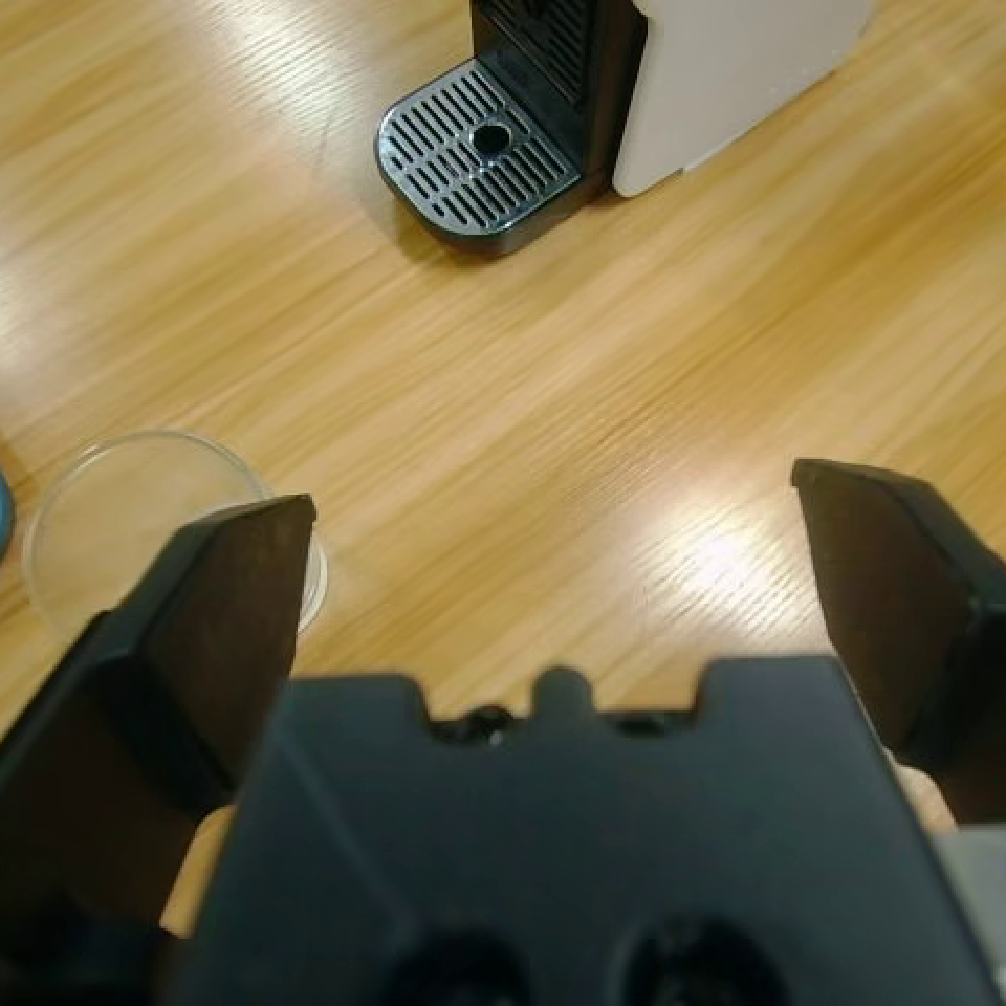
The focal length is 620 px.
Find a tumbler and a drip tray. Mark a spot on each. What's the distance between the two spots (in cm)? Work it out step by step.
Tumbler: pixel (143, 527), depth ≈ 27.2 cm
Drip tray: pixel (491, 154), depth ≈ 29.5 cm
Offset in the image plane ≈ 23.3 cm
Depth offset = 29.5 − 27.2 = 2.3 cm
Distance = √(offset in the image plane² + depth offset²) = √(23.3² + 2.3²) = 23.4 cm
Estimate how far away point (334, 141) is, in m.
0.32
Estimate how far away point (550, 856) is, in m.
0.05
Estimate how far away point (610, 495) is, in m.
0.30
